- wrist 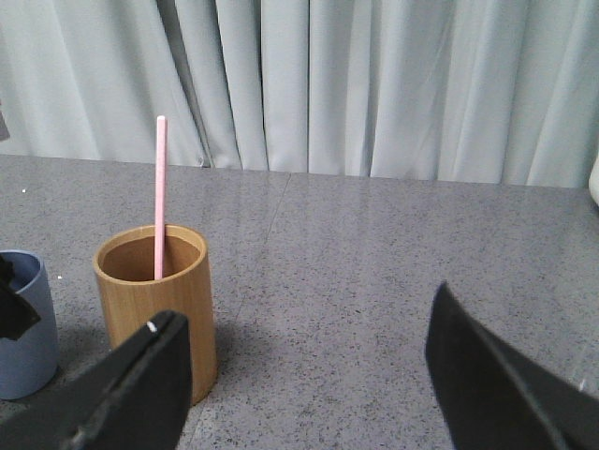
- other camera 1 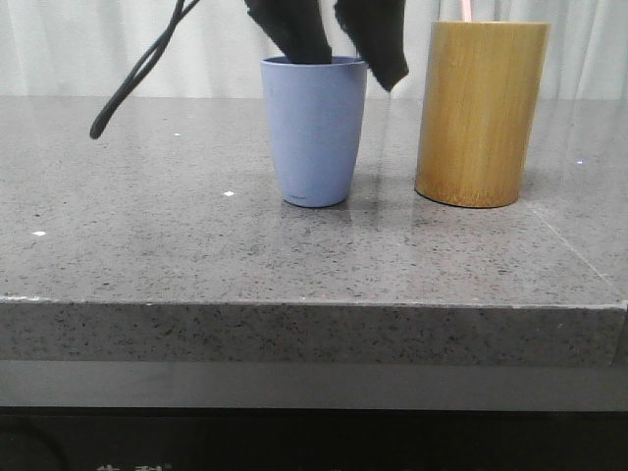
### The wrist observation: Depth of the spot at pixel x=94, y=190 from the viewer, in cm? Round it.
74 centimeters

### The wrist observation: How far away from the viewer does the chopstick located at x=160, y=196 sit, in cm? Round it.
36 centimeters

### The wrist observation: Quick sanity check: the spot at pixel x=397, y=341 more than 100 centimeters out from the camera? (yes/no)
No

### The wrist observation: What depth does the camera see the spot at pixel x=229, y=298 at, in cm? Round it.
50 centimeters

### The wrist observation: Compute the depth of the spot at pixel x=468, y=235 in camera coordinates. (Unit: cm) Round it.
62 centimeters

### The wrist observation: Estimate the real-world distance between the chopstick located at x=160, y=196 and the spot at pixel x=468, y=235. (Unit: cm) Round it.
43 centimeters

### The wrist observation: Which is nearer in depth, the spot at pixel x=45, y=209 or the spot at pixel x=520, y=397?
The spot at pixel x=520, y=397

